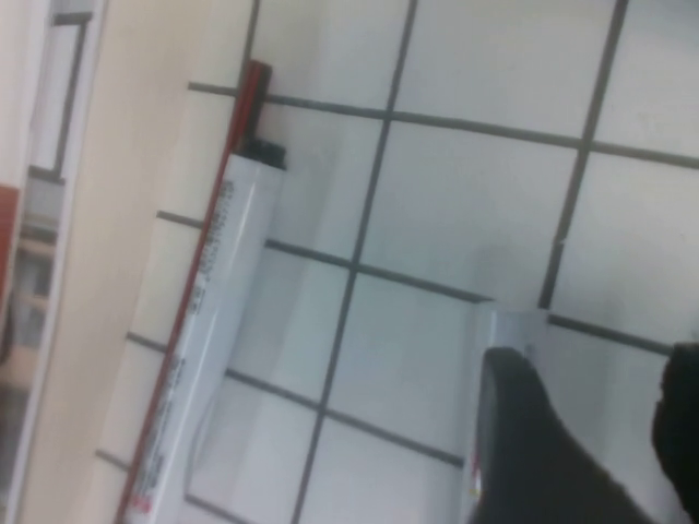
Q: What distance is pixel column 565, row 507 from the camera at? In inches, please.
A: 2.4 inches
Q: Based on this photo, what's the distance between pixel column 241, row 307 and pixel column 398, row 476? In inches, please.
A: 2.7 inches
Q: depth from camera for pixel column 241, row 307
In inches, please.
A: 8.0 inches
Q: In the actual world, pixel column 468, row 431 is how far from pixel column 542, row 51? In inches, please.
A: 3.9 inches
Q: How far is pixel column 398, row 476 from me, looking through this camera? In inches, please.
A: 7.0 inches
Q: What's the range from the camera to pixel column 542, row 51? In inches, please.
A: 6.5 inches
